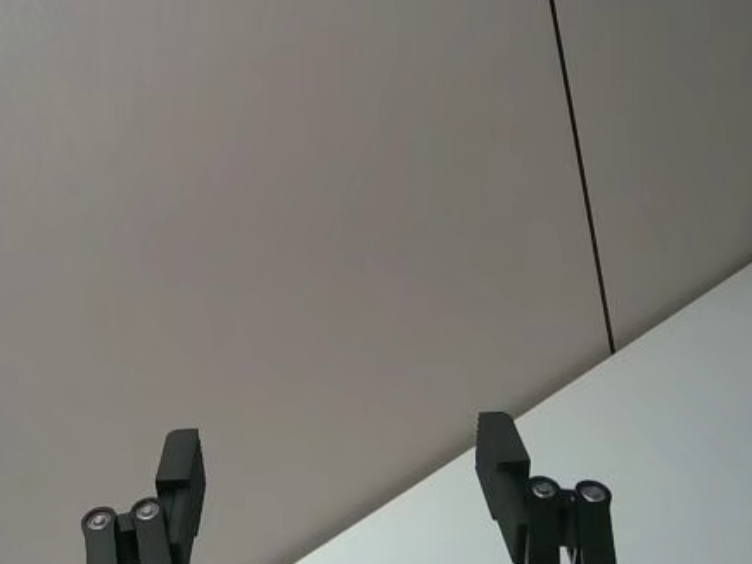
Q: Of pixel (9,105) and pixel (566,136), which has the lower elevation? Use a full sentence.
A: The one that's lower is pixel (566,136).
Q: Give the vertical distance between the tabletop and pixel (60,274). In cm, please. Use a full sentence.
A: Measured up from the tabletop, pixel (60,274) is at 14.7 cm.
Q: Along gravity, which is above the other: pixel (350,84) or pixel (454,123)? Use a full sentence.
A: The one that's higher is pixel (350,84).
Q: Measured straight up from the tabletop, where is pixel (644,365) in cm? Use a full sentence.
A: Pixel (644,365) is 0.0 cm above the tabletop.
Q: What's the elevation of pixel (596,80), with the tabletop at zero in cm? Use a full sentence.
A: Measured up from the tabletop, pixel (596,80) is at 14.1 cm.
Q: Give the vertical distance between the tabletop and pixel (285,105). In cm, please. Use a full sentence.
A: Relative to the tabletop, the height of pixel (285,105) is 19.3 cm.
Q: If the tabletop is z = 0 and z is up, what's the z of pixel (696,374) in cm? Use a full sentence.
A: Pixel (696,374) is 0.0 cm above the tabletop.
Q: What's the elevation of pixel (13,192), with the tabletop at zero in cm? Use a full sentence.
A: Measured up from the tabletop, pixel (13,192) is at 19.4 cm.
